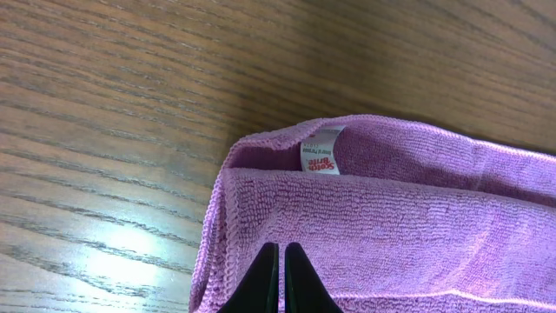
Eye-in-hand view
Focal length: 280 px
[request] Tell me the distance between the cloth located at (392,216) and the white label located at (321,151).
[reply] 5 cm.
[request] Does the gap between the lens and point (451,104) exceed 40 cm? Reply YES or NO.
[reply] NO.
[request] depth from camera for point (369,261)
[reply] 14 cm.
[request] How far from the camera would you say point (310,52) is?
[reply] 15 cm.
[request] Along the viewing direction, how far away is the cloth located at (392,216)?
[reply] 13 cm.
